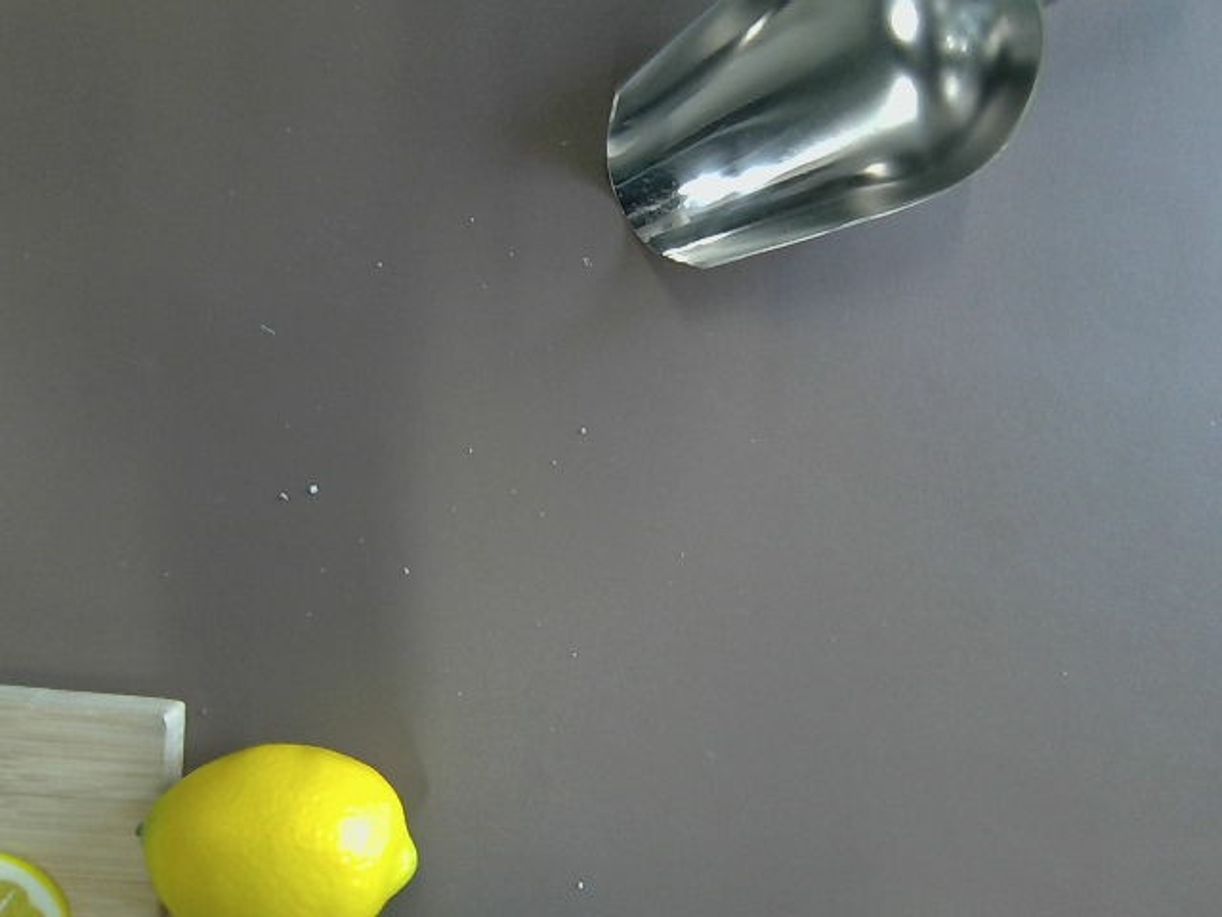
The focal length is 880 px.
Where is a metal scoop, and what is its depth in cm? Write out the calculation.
Position in the image: (820, 123)
Opposite edges: (606, 133), (1011, 133)
Span in the image = 1011 - 606 = 405 px
Physical span ≈ 13.8 cm
Distance from the camera = focal length × physical span / span in the image = 880 × 13.8 / 405 = 30.0 cm
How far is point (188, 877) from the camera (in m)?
0.29
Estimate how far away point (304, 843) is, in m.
0.29
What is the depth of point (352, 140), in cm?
32.1
